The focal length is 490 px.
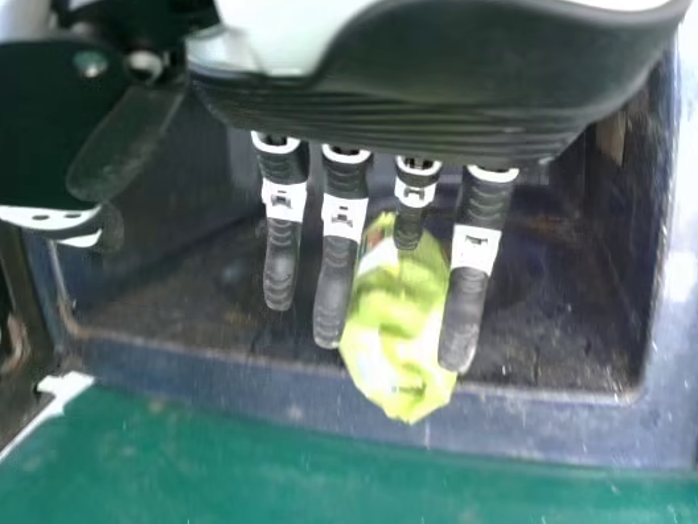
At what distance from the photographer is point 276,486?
204mm

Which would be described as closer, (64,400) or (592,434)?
(592,434)

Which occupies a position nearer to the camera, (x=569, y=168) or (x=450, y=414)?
(x=450, y=414)

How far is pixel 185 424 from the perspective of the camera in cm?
24.7

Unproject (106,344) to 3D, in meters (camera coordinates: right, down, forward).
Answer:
(-0.142, 0.049, 0.260)

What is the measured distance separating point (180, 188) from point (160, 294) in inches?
4.51

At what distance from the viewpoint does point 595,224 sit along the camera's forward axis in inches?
13.05

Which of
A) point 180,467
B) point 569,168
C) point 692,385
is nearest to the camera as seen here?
point 692,385

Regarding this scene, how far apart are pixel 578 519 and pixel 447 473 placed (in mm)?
61

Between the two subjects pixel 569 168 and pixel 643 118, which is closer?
pixel 643 118

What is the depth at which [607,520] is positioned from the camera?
0.160 m

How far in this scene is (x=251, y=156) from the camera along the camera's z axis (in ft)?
1.562

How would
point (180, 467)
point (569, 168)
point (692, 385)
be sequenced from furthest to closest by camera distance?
point (569, 168) → point (180, 467) → point (692, 385)

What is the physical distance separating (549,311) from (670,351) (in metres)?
0.094

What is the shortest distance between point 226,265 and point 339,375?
0.548 ft

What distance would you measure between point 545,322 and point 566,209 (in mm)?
225

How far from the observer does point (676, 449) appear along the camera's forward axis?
0.165 m

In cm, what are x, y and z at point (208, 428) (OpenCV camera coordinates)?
(-7.5, 8.9, 24.4)

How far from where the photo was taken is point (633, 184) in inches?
8.06

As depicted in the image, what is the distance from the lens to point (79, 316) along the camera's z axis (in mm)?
270

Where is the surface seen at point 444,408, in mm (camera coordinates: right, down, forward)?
(41, 63, 200)

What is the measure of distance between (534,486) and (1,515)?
25.0 cm

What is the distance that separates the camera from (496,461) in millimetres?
198
